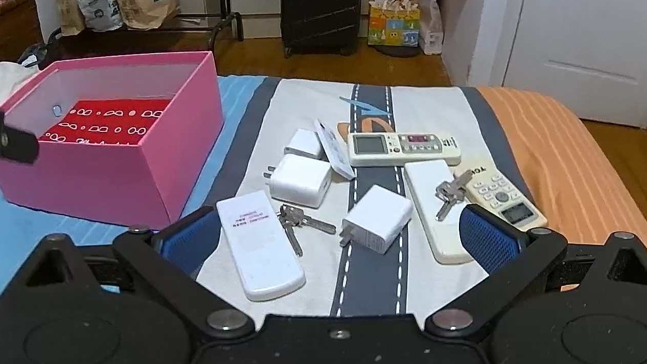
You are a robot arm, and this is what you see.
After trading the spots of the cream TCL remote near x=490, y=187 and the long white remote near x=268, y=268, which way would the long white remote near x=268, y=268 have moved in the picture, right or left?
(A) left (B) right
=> B
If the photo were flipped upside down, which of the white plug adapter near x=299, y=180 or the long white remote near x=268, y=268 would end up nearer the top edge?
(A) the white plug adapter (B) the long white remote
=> B
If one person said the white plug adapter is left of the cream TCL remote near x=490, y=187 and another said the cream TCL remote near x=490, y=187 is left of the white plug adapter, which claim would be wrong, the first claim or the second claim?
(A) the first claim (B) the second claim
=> B
